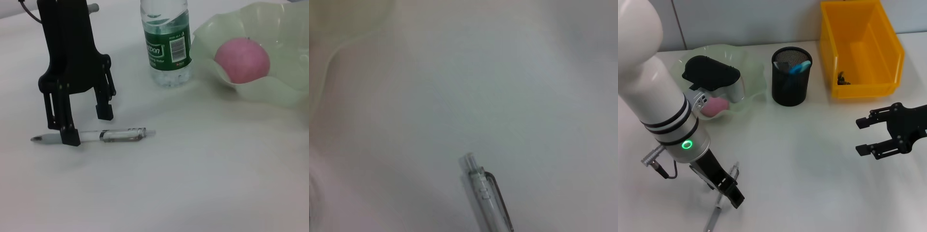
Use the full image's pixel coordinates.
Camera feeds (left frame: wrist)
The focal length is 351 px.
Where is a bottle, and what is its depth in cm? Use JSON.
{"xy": [164, 27], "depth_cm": 42.9}
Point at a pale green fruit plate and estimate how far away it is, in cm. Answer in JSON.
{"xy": [287, 89], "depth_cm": 36.1}
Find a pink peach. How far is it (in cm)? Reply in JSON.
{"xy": [243, 59], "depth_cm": 41.8}
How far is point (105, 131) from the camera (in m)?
0.413
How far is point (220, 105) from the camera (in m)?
0.434
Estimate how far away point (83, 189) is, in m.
0.356
